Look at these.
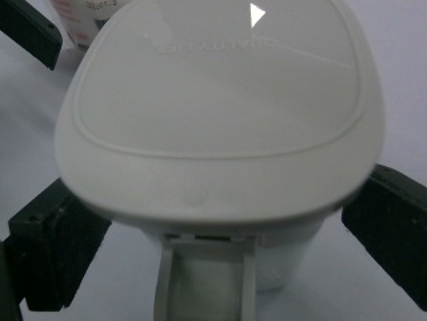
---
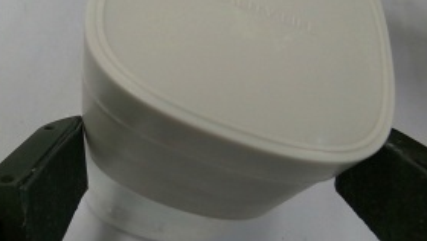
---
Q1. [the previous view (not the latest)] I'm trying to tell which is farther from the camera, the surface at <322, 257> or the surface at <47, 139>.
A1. The surface at <47, 139>.

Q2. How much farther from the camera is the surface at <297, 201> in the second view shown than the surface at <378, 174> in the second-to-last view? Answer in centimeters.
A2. 11.0 centimeters.

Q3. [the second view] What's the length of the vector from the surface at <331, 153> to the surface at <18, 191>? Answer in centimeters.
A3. 6.3 centimeters.

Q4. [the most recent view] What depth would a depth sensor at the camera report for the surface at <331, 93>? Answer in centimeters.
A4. 7.9 centimeters.

